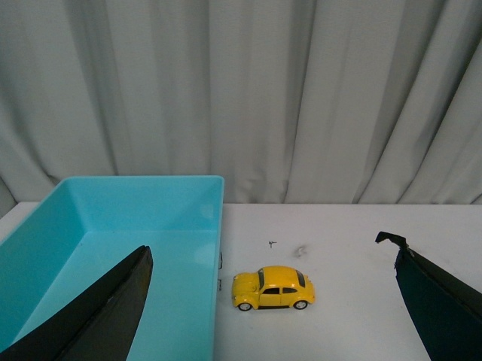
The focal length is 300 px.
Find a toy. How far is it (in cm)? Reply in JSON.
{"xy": [276, 286], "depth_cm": 36.4}
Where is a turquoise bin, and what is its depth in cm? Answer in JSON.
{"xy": [94, 219], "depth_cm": 48.9}
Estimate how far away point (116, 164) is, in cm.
52.4
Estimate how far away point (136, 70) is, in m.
0.422
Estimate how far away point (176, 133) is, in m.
0.482
